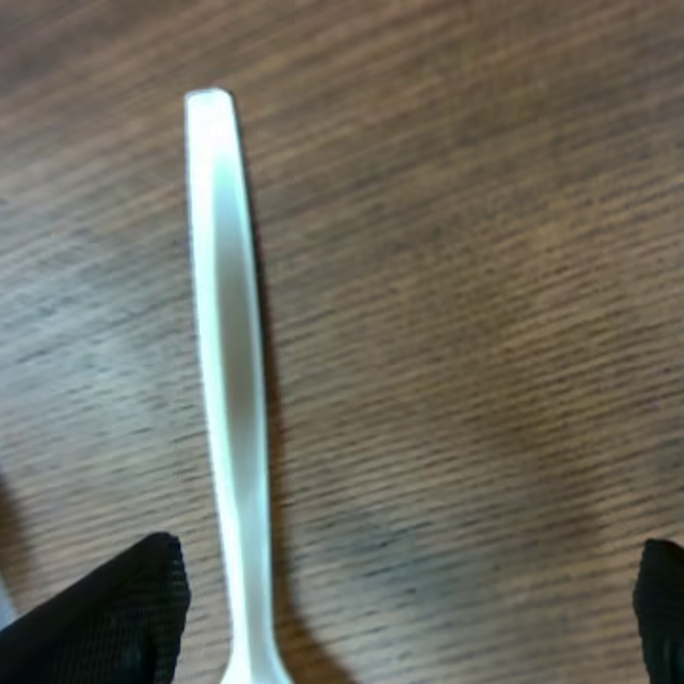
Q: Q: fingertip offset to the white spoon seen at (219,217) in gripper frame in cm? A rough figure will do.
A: It's 3 centimeters to the left, 5 centimeters up and 3 centimeters forward.
